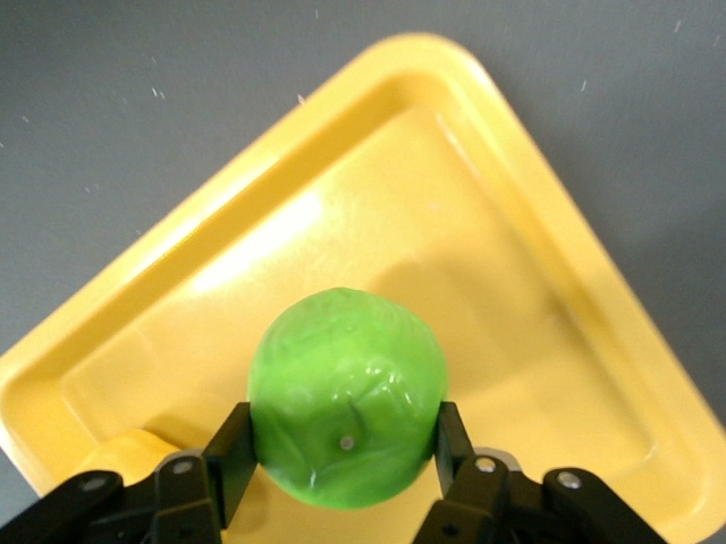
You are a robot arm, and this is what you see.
Up or down in the image: which way must the apple move to reach the tray at [404, 187]? up
The apple is fixed. To meet it, should the tray at [404, 187] go farther from the camera or closer to the camera? Reply with one of those two words. closer
Based on the image, is the apple more than 0.2 m across? Answer yes or no. no
